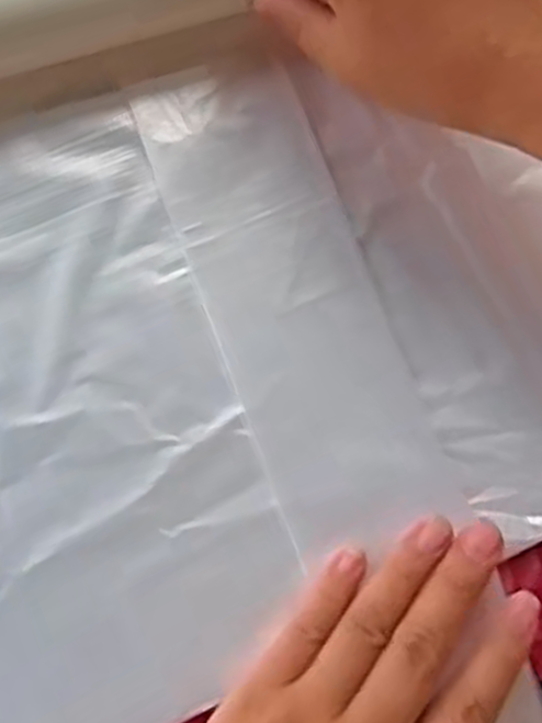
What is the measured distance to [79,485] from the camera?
319mm

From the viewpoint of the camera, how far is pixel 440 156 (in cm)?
34.1

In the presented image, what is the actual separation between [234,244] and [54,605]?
142 mm

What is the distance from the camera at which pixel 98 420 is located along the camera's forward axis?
1.056ft

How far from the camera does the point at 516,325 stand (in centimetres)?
33.6

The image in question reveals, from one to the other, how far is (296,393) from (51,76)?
6.04 inches

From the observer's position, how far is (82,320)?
0.324 metres

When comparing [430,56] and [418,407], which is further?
[418,407]

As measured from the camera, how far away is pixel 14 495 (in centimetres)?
31.7

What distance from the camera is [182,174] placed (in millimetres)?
330

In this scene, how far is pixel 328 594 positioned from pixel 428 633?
3.4 cm

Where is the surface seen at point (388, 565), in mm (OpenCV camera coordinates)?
(38, 64, 302)

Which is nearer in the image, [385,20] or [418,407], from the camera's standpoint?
[385,20]

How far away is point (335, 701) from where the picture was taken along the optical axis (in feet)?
0.949

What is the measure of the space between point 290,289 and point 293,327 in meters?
0.014

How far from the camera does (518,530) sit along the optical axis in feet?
1.069

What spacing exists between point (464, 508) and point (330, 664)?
2.89 inches

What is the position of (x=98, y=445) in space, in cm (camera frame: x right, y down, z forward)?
(-6.2, 2.9, 32.1)

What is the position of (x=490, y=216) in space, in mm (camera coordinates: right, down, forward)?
(85, -57, 340)

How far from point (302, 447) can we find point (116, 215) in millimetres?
110
